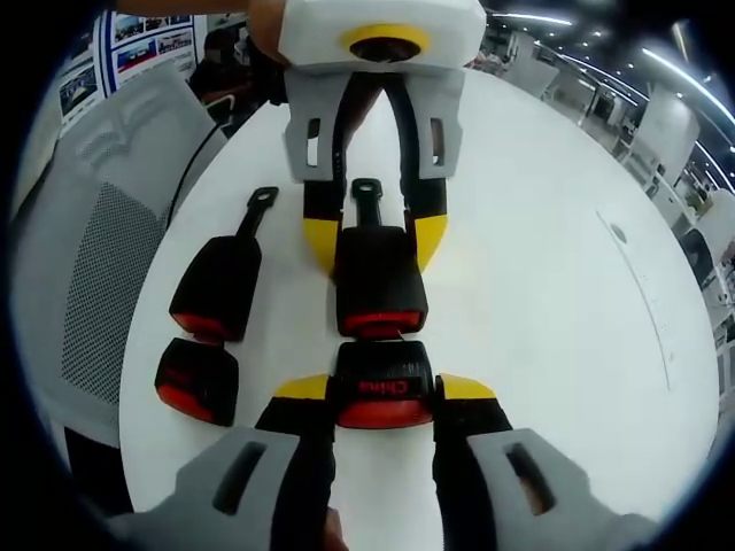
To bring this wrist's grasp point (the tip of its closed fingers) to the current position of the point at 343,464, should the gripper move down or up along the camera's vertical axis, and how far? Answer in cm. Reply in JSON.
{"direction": "down", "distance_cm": 4.6}

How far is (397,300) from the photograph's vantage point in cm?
13.5

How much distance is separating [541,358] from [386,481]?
0.471 ft

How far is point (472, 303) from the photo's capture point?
175 millimetres

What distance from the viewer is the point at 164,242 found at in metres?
0.187

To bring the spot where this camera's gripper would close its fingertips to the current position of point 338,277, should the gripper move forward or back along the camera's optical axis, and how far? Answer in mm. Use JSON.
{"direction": "forward", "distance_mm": 27}

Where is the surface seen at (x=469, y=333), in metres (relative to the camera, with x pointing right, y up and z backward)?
(0.068, -0.041, -0.161)

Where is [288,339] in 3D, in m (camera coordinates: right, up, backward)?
(-0.056, -0.042, -0.150)

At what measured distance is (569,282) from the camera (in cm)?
19.6

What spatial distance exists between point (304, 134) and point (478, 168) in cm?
25.2

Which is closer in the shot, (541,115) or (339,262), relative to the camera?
(339,262)

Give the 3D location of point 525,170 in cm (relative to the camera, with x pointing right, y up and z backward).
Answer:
(22.9, 15.9, -29.1)

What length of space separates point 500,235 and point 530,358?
12.5cm

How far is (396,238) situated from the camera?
0.161 metres

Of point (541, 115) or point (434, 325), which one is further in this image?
point (541, 115)

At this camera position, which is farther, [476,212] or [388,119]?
[388,119]

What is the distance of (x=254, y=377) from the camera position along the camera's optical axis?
13.3 cm

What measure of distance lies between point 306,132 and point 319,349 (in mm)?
127

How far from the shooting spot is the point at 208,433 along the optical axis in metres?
0.105

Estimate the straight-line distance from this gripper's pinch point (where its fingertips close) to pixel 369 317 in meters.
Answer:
0.040

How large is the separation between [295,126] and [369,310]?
0.105m

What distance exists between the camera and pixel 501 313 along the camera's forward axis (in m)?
0.172

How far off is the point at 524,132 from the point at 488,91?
0.350 metres

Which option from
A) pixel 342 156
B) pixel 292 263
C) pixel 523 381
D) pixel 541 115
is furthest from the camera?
pixel 541 115

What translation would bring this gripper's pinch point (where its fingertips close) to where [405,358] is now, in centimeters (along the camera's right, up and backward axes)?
(1.3, 1.8, 0.2)

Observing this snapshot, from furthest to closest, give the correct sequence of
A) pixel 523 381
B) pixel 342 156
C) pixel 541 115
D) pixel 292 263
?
pixel 541 115 > pixel 292 263 > pixel 523 381 > pixel 342 156

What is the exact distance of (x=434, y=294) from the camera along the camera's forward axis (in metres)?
0.178
